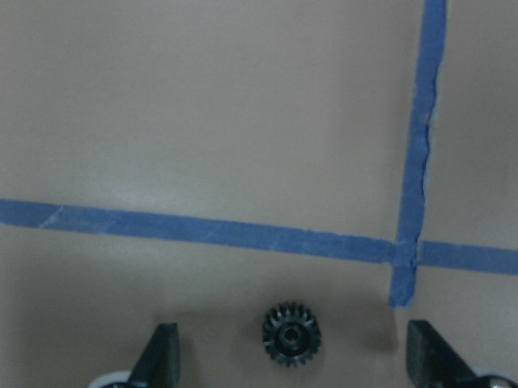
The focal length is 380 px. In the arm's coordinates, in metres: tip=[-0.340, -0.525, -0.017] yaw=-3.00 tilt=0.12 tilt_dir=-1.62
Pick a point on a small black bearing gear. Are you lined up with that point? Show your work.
Small black bearing gear: pixel (290, 327)
Spot straight below the gripper: (290, 329)
Error right in the image: about -0.002 m
Error up in the image: about 0.006 m
Image right, in the arm's axes = (cos(yaw), sin(yaw)) = (cos(-3.00), sin(-3.00)) = (-0.990, -0.141)
Image up, in the arm's axes = (-sin(yaw), cos(yaw)) = (0.141, -0.990)
Move = error right * image right + error up * image up = -0.002 * (-0.990, -0.141) + 0.006 * (0.141, -0.990) = (0.003, -0.006) m
Goal = tip + move = (-0.340, -0.525) + (0.003, -0.006) = (-0.337, -0.531) m
Length of the move = sqrt(0.003^2 + (-0.006)^2) = 0.007 m
Lined up (within 0.02 m)? 0.007 < 0.02, so yes
